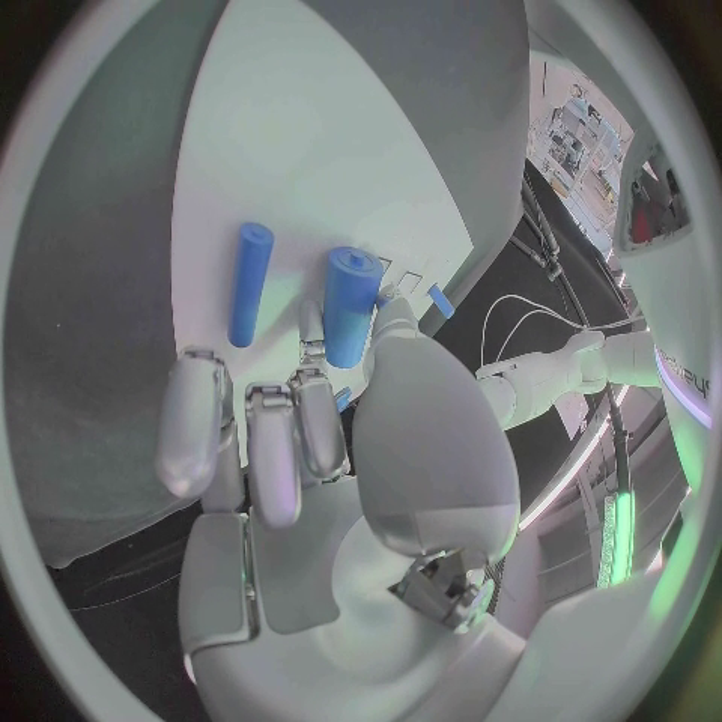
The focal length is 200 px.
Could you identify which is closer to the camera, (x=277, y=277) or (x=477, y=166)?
(x=277, y=277)

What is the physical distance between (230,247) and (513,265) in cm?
82.5

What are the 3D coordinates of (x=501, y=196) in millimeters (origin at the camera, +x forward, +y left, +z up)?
(224, -226, 202)

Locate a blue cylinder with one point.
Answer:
(351, 306)

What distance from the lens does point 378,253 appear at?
0.141 m

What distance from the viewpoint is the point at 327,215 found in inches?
3.59

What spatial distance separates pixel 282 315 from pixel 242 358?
0.117 ft

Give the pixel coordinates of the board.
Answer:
[288,136]

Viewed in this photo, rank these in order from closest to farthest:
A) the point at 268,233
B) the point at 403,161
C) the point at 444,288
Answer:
the point at 268,233, the point at 403,161, the point at 444,288

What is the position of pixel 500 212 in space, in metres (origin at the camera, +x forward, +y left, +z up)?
(0.272, -0.261, 0.212)

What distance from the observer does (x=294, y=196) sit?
73mm

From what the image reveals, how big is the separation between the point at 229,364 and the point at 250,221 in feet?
0.255

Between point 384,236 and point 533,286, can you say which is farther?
point 533,286

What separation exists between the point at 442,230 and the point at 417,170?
0.095 meters

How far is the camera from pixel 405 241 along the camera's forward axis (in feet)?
0.502

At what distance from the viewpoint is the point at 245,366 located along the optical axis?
0.426 ft

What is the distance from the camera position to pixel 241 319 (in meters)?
0.084

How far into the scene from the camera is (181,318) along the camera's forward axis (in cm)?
7.3

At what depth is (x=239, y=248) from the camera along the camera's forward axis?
66 mm
